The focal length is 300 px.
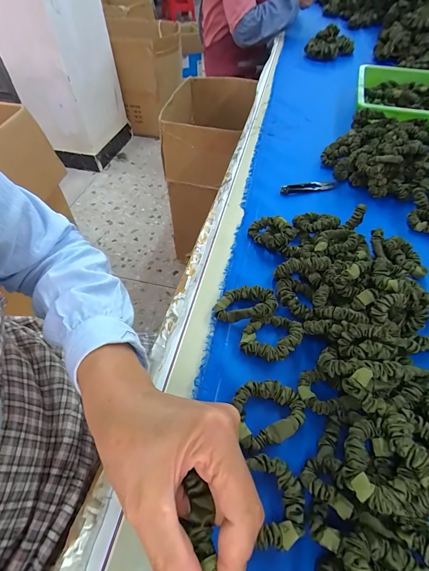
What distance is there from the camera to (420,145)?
1.577ft

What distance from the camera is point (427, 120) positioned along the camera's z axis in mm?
593

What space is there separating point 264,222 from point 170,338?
0.215 metres

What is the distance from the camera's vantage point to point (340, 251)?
1.245 ft

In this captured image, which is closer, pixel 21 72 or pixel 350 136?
pixel 350 136

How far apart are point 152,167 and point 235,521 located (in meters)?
1.899

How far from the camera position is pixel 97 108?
1621 mm

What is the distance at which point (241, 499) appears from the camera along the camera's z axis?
0.147 m

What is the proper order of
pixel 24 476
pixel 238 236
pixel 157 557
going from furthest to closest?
pixel 238 236, pixel 24 476, pixel 157 557

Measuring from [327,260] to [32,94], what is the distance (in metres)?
1.738

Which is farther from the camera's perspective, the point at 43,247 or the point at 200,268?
the point at 200,268

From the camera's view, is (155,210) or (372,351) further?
(155,210)

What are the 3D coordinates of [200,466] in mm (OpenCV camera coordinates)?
(-7, 96, 157)

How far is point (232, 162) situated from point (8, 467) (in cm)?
53.1

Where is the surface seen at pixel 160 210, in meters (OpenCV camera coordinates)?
(-0.284, -0.394, 1.556)

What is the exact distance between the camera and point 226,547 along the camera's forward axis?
0.145 m

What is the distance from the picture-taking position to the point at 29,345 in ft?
1.285

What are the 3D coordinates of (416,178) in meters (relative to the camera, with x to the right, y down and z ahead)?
(0.323, -0.171, 0.476)

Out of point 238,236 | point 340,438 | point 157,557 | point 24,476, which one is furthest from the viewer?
point 238,236

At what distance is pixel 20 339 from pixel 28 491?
17.7cm

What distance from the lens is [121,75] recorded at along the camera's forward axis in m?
1.817

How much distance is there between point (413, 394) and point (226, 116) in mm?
1172

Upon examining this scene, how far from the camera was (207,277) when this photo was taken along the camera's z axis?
1.250 ft
